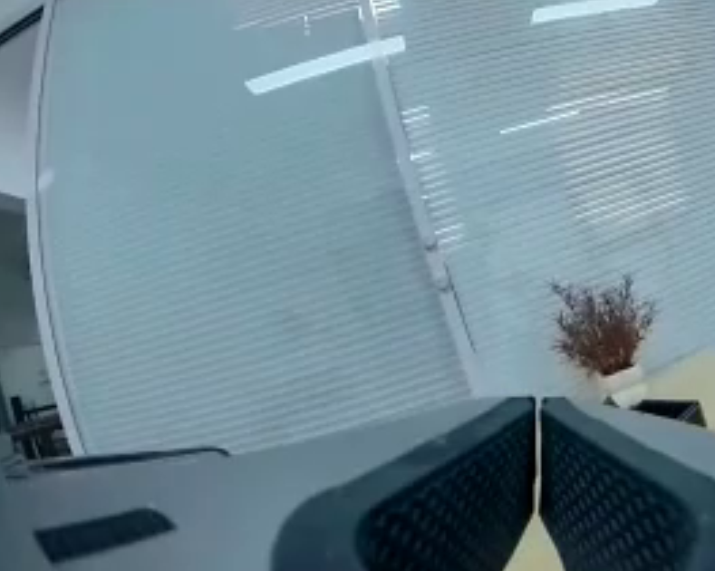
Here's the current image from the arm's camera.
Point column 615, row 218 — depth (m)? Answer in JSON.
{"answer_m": 0.827}
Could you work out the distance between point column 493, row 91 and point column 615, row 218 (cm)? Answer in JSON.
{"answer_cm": 44.9}
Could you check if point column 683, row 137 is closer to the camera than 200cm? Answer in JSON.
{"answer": true}
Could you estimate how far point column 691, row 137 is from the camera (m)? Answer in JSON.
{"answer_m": 0.760}
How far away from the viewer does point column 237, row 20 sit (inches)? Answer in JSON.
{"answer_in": 42.9}
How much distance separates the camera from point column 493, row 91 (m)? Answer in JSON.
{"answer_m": 0.906}
